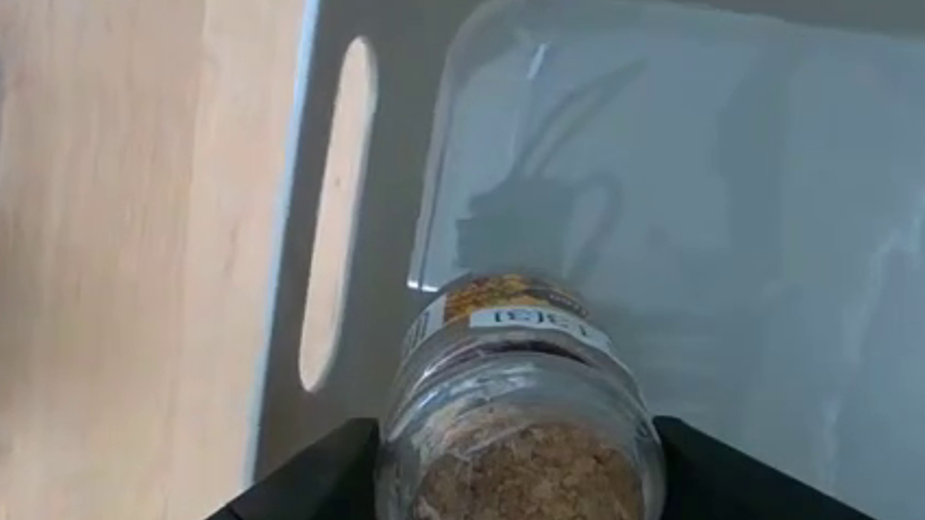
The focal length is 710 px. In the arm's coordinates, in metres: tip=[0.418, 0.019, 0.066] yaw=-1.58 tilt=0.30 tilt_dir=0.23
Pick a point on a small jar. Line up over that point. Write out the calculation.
Small jar: pixel (516, 473)
Going straight down, the gripper lands at: (508, 460)
Offset right in the picture ≈ 0.001 m
Offset up in the picture ≈ 0.004 m
Picture right, in the arm's axes = (cos(yaw), sin(yaw)) = (cos(-1.58), sin(-1.58)) = (-0.009, -1.000)
Picture up, in the arm's axes = (-sin(yaw), cos(yaw)) = (1.000, -0.009)
Move = offset right × picture right + offset up × picture up = 0.001 × (-0.009, -1.000) + 0.004 × (1.000, -0.009) = (0.004, -0.001) m
Goal = tip + move = (0.418, 0.019) + (0.004, -0.001) = (0.422, 0.018) m
Distance to move = √(0.004² + (-0.001)²) = 0.004 m
Lined up to begin with (within 0.02 m)? 0.004 < 0.02, so yes
